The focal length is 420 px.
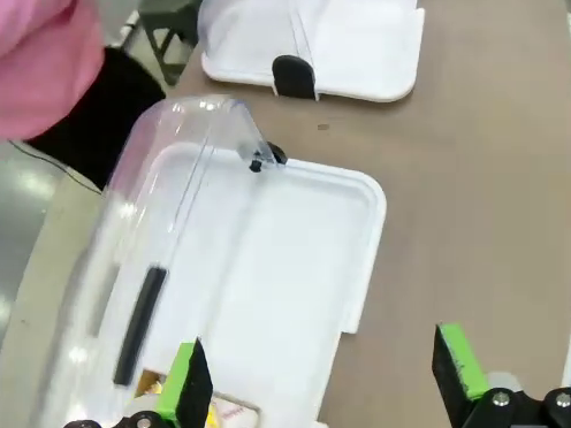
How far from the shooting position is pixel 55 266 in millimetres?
1546

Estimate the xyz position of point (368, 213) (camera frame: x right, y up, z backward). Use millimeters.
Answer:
(93, 1, -459)

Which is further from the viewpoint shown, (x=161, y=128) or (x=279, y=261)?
(x=279, y=261)

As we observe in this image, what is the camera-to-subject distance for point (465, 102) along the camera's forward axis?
50.8 cm

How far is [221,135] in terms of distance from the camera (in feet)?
1.159

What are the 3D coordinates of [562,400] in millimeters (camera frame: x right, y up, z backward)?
(69, -48, -82)

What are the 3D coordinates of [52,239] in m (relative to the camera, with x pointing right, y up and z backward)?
(-0.997, -0.109, -1.593)

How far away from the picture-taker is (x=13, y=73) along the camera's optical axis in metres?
0.463

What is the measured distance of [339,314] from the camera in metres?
0.438

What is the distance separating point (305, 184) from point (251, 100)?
0.516 feet

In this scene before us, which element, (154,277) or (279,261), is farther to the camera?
(279,261)

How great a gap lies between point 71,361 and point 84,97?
47.6 cm

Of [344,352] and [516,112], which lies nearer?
[344,352]

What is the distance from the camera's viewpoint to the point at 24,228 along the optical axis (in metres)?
1.671

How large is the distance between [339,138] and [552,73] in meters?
0.343

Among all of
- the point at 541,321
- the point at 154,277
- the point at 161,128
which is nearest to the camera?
the point at 154,277

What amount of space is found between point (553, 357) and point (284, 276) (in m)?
0.325

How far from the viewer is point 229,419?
1.365ft

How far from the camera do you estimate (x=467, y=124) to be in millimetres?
497

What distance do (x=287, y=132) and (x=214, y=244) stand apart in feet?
0.560

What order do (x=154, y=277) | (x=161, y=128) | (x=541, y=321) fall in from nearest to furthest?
(x=154, y=277) → (x=161, y=128) → (x=541, y=321)

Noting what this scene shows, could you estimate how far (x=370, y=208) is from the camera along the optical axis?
0.456m

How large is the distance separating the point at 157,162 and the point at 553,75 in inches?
21.64
